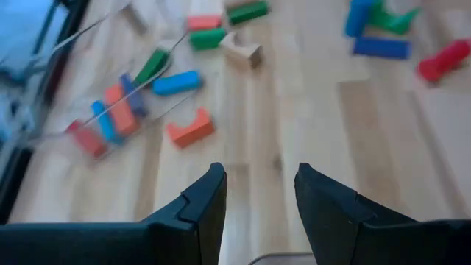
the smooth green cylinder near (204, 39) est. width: 2.8 cm
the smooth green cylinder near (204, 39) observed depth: 40.0 cm
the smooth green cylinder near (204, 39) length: 5.7 cm
